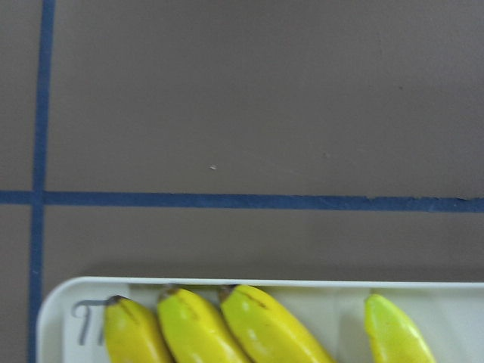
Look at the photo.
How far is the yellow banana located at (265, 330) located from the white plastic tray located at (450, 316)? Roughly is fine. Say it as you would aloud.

Five inches

